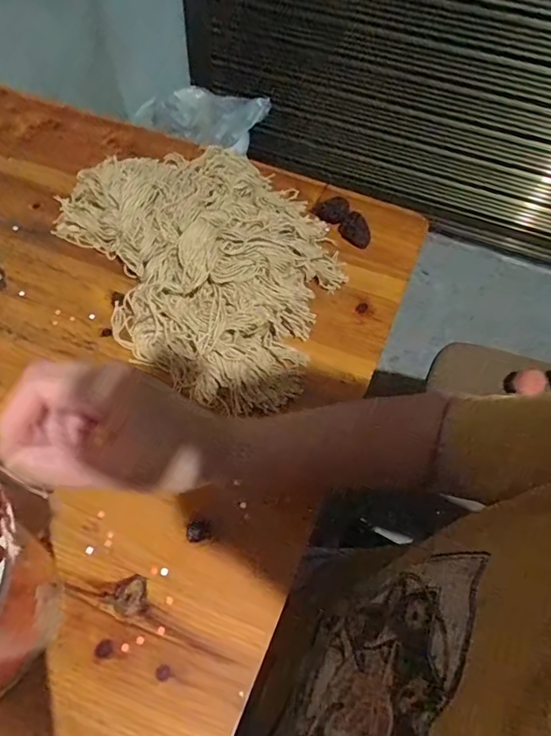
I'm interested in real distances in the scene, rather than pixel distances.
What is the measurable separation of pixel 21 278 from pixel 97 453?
0.367m

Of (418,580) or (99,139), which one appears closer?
(418,580)

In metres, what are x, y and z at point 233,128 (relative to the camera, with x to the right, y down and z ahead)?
(-0.114, -0.652, 1.289)

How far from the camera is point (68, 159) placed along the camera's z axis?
640 mm

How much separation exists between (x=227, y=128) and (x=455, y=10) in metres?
1.167

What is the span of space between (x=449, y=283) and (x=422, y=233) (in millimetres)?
957

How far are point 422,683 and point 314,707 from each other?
0.121 meters

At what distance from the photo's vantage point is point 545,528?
0.247 meters

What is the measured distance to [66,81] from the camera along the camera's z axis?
4.040ft

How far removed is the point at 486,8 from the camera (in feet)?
0.763

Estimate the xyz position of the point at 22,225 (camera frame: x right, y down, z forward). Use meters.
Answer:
(-0.303, -0.170, 0.566)

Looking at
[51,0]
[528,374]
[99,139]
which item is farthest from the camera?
[51,0]

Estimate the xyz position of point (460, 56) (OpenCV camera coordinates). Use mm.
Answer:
(114, -191, 291)

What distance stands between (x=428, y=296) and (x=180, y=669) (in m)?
1.289

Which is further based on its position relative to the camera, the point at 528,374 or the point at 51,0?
the point at 51,0

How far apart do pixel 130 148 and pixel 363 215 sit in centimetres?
35.4

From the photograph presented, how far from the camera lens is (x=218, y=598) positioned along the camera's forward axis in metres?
0.363

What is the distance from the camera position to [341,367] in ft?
1.580

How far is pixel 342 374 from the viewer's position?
18.78 inches

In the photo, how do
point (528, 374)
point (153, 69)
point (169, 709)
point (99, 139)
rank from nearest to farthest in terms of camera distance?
point (169, 709)
point (99, 139)
point (528, 374)
point (153, 69)

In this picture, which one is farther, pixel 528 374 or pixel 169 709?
pixel 528 374

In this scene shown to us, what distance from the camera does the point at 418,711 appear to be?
233 millimetres

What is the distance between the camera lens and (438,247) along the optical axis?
147.0cm
